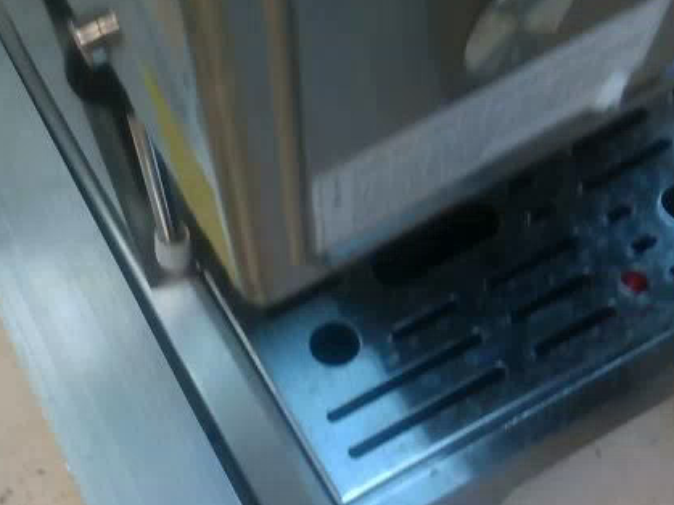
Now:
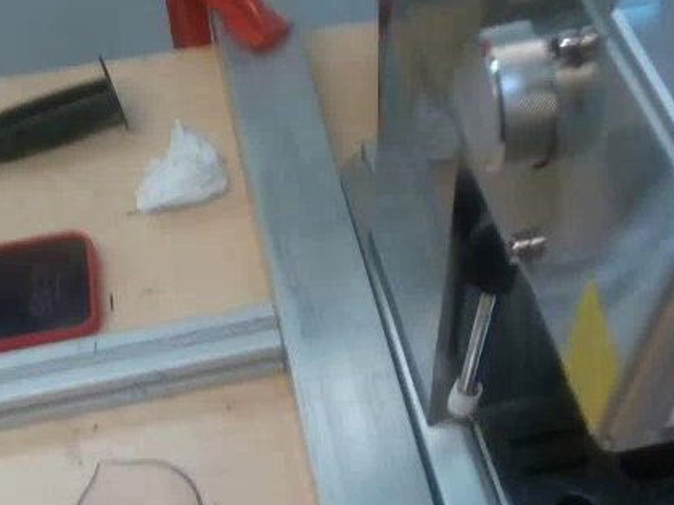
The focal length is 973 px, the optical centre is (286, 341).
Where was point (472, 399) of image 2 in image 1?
[180, 247]
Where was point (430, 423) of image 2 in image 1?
[153, 285]
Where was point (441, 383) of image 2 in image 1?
[143, 235]
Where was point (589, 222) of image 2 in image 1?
out of view
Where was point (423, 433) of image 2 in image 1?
[149, 297]
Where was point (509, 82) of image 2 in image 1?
out of view
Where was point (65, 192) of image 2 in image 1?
out of view
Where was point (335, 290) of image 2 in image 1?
[6, 149]
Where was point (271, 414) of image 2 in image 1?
out of view
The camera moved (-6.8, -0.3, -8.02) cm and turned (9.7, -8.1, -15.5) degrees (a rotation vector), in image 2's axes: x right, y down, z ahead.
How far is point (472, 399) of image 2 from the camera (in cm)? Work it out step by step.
In image 1: (180, 247)
Lens distortion: small
Corrected for the turn = (180, 247) rotated by (-9.7, 8.1, 15.5) degrees = (323, 404)
Disparity in x = 323 - 472 = -149 px
Pixels from centre = 323 - 286 = 37 px
Depth = (focal length × move right - pixels from centre × move ahead) / disparity = (973 × (-6.8) - 37 × (-8.02)) / (-149) = (-6616.4 - (-296.74)) / (-149) = -6319.66 / (-149) = 42.4 cm
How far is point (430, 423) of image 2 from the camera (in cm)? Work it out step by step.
In image 1: (153, 285)
Lens distortion: small
Corrected for the turn = (153, 285) rotated by (-9.7, 8.1, 15.5) degrees = (287, 433)
Disparity in x = 287 - 430 = -143 px
Pixels from centre = 287 - 286 = 1 px
Depth = (focal length × move right - pixels from centre × move ahead) / disparity = (973 × (-6.8) - 1 × (-8.02)) / (-143) = (-6616.4 - (-8.02)) / (-143) = -6608.38 / (-143) = 46.2 cm
